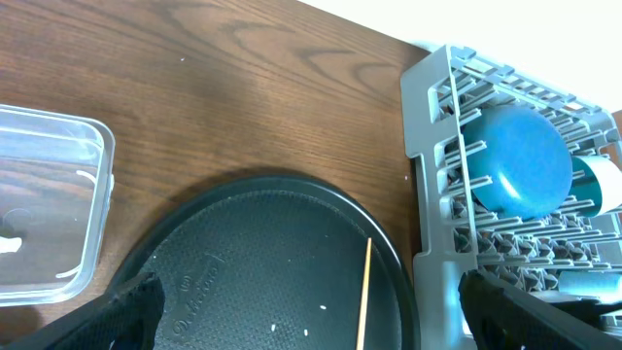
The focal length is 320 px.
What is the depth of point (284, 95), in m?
0.441
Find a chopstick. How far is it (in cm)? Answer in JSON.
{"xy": [367, 256], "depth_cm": 42.1}
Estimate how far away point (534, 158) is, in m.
0.472
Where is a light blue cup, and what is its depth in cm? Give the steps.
Pixel: (523, 159)
Edges: (510, 106), (527, 218)
Size in pixels = sqrt((527 - 510)**2 + (218 - 106)**2) = 113 px
Real size ~ 17.6 cm
Depth = focal length * real size / size in pixels = 320 * 17.6 / 113 = 49.8 cm
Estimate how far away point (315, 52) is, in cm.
48.8
